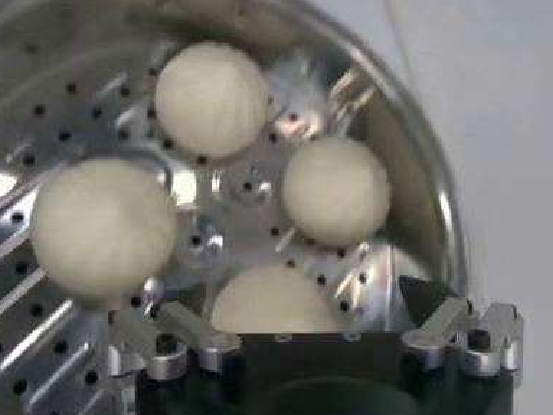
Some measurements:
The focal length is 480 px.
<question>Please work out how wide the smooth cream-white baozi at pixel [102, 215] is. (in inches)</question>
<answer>~2.8 in</answer>
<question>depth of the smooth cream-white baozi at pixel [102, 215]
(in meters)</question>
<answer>~0.234 m</answer>
